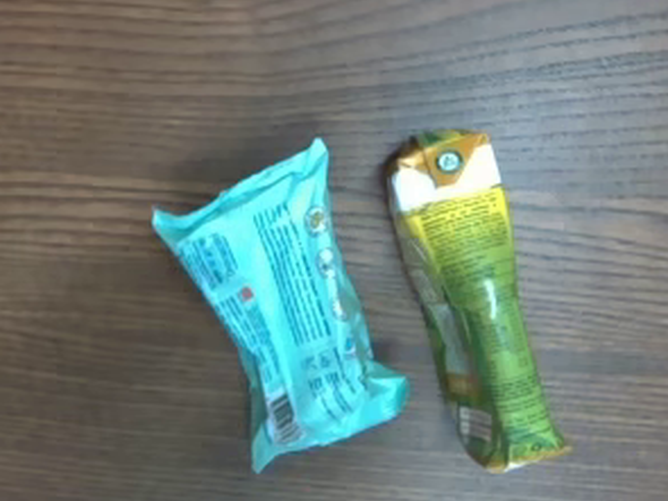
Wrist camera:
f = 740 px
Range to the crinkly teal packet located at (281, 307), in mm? Around 315 mm.
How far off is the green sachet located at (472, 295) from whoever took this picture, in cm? Maybe 28.5 cm.
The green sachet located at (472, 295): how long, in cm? Roughly 13.5 cm.
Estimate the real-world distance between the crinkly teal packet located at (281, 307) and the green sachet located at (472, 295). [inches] It comes to 3.2 in.
